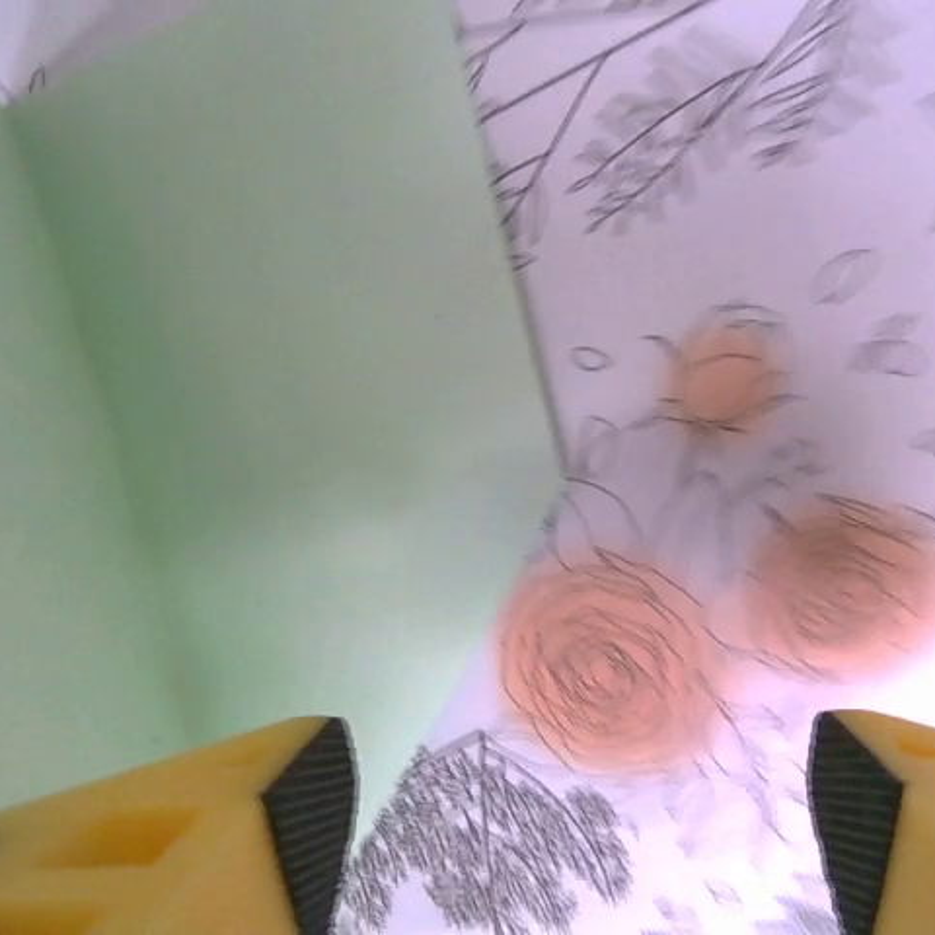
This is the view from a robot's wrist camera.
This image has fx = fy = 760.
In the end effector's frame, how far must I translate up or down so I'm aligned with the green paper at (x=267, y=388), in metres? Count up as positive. 0.023
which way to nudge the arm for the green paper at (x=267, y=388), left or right left
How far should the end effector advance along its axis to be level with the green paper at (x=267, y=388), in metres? 0.065
